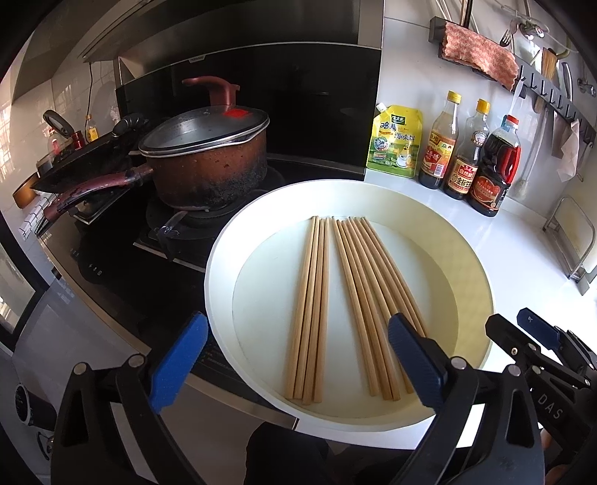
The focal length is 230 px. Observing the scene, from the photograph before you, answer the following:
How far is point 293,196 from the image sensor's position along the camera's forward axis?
0.952 ft

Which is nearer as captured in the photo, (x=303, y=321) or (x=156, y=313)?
(x=303, y=321)

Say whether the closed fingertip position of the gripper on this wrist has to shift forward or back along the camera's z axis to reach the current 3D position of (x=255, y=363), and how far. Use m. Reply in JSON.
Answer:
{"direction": "forward", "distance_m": 0.051}

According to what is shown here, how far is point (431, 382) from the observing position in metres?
0.061

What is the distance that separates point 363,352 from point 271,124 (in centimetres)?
50.7

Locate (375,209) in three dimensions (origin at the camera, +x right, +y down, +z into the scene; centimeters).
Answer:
(11.0, -5.8, 31.3)

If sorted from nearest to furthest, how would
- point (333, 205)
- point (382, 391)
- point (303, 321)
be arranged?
point (382, 391) → point (303, 321) → point (333, 205)

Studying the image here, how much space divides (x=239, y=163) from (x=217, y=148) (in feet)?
0.126

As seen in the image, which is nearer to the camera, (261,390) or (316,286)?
(261,390)

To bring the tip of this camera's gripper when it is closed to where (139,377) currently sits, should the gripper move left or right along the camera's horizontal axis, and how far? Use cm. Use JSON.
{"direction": "left", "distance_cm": 5.4}

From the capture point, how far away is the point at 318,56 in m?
0.342

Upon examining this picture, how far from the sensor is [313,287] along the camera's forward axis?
23.9 centimetres

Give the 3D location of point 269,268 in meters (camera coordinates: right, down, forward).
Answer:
(-0.033, 0.021, 0.259)

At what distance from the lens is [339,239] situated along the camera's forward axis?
0.290 metres

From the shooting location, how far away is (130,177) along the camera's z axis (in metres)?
0.220

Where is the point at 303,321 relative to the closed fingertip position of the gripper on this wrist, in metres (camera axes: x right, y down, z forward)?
(0.005, 0.033, 0.079)

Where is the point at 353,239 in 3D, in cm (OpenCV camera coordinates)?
(7.1, -1.4, 29.3)

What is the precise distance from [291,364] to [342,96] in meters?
0.478

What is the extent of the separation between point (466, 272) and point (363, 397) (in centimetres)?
18.4

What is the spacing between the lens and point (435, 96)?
14.65 inches

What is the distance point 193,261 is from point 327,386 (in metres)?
0.232

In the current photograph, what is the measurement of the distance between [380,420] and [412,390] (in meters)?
0.059

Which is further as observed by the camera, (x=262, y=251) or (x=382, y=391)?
(x=262, y=251)

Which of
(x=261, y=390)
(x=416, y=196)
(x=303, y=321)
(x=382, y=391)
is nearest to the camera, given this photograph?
(x=261, y=390)

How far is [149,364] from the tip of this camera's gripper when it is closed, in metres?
0.087

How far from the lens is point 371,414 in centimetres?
14.7

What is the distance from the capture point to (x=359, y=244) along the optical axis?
28.6cm
